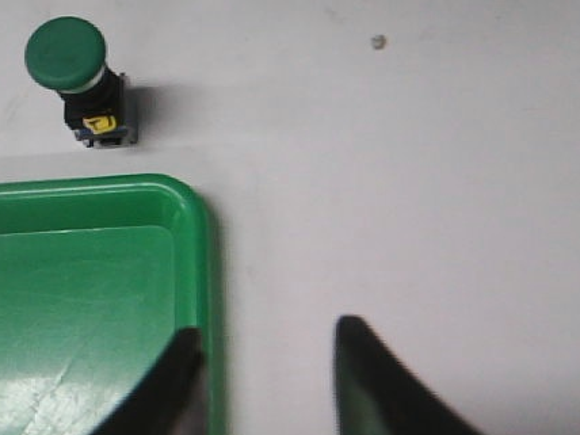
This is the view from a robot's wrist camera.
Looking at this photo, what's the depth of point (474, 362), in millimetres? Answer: 333
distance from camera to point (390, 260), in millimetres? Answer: 350
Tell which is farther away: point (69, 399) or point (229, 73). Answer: point (229, 73)
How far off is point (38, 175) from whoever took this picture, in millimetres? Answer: 366
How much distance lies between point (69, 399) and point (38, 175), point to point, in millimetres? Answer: 123
